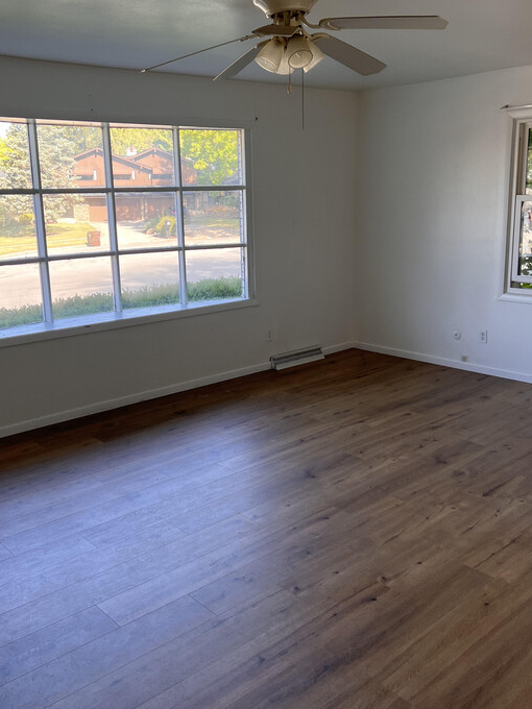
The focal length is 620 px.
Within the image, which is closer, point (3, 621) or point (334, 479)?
point (3, 621)

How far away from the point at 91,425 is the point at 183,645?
2442 millimetres

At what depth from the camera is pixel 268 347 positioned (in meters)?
5.79

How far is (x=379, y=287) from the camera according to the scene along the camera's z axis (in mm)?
6217

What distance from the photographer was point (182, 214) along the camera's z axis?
5.00 metres

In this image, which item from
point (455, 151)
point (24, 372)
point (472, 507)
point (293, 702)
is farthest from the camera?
point (455, 151)

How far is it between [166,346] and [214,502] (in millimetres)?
1958

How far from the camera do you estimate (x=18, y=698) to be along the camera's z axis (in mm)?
2064

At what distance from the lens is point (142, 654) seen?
2.25 meters

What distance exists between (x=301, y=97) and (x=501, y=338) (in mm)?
2719

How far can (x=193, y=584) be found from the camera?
2647 mm

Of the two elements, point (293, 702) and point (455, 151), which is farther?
point (455, 151)

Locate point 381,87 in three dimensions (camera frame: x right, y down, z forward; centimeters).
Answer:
(107, -248, 566)

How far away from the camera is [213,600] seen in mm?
2538

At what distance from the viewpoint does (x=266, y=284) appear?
5.62 meters

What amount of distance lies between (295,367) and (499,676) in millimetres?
3892

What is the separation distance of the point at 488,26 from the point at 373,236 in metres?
2.74

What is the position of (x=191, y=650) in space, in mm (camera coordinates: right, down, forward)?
(-268, 1059, 2271)

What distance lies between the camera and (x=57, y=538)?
303 cm

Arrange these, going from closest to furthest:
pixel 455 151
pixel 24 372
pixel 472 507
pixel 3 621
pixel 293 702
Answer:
pixel 293 702, pixel 3 621, pixel 472 507, pixel 24 372, pixel 455 151

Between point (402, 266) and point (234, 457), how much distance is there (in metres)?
2.95

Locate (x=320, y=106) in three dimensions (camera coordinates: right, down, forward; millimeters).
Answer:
(510, -2311, 5691)

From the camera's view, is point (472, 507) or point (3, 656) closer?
point (3, 656)
